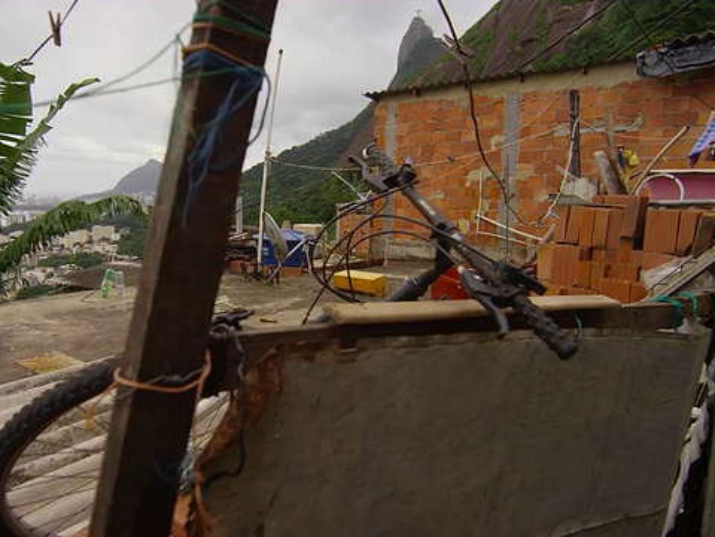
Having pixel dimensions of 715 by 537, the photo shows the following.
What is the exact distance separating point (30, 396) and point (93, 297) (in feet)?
14.6

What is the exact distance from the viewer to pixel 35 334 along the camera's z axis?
5048 mm

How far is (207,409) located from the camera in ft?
7.19

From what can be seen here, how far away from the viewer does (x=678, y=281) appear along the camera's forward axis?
3086mm

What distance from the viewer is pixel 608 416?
1.88 meters

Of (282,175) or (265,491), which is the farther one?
(282,175)

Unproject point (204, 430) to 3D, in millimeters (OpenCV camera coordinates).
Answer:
(-664, 700, 2101)

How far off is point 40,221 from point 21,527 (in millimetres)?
7142

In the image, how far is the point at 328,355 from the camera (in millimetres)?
1187

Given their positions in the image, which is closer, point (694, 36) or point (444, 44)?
point (444, 44)

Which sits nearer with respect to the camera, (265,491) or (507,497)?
(265,491)

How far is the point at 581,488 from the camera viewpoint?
1.88m

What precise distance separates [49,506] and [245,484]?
1148 millimetres

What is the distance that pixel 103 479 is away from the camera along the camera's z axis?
1030 millimetres

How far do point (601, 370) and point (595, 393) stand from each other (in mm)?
80

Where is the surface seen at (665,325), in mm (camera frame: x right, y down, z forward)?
(1309, 246, 2276)

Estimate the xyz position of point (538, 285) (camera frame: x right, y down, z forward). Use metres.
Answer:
(0.54, 0.05, 1.55)

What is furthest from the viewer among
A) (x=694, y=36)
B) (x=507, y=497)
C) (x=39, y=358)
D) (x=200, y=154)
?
(x=694, y=36)

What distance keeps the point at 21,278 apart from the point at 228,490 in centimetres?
990

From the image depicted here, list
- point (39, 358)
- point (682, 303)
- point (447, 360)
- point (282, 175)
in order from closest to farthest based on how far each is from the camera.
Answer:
point (447, 360) → point (682, 303) → point (39, 358) → point (282, 175)

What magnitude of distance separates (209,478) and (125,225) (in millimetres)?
26323

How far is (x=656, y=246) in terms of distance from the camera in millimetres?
3659

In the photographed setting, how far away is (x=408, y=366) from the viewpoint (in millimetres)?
1334
